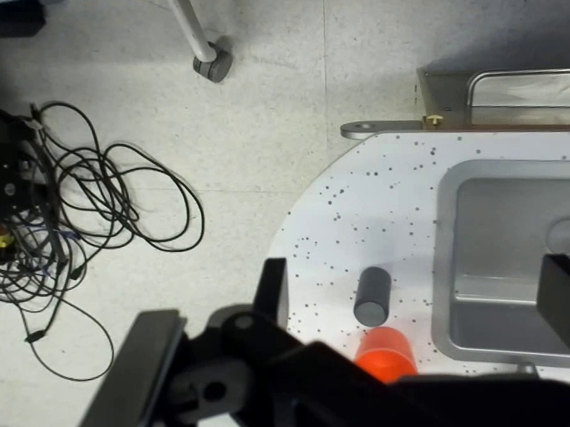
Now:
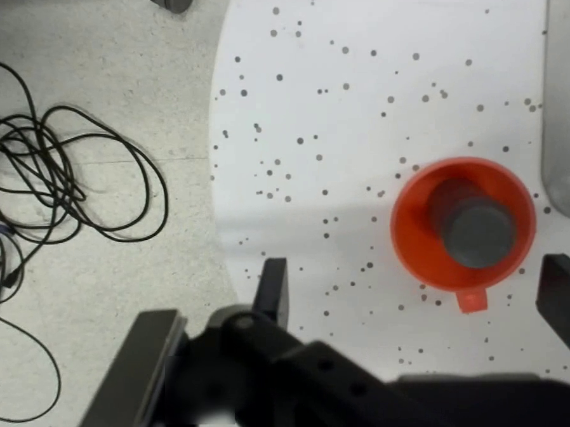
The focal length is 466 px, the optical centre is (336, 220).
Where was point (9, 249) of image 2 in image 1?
[75, 250]
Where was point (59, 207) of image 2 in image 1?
[116, 221]
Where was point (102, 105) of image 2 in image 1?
[153, 145]
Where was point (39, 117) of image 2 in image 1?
[102, 150]
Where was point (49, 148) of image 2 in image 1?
[110, 176]
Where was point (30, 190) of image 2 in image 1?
[94, 207]
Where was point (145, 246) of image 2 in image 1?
[184, 255]
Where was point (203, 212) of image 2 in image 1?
[232, 233]
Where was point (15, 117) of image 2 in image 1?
[82, 149]
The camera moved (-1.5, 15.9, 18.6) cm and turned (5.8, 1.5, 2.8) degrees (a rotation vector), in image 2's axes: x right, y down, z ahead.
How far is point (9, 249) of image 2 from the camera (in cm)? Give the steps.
In image 1: (75, 250)
Lens distortion: small
With the camera's turn undone = (75, 250) rotated by (-5.8, -1.5, -2.8) degrees = (58, 312)
Parallax in y = 312 - 249 = 63 px
Pixels from centre = 312 - 220 = 92 px
Depth = (focal length * move down - pixels from centre * move ahead) / parallax = (466 * 15.9 - 92 * 18.6) / 63 = (7409.4 - 1711.2) / 63 = 5698.2 / 63 = 90.4 cm
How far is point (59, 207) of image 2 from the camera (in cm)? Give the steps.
In image 1: (116, 221)
Lens distortion: small
With the camera's turn undone = (116, 221) rotated by (-5.8, -1.5, -2.8) degrees = (101, 280)
Parallax in y = 280 - 207 = 73 px
Pixels from centre = 280 - 220 = 60 px
Depth = (focal length * move down - pixels from centre * move ahead) / parallax = (466 * 15.9 - 60 * 18.6) / 73 = (7409.4 - 1116) / 73 = 6293.4 / 73 = 86.2 cm
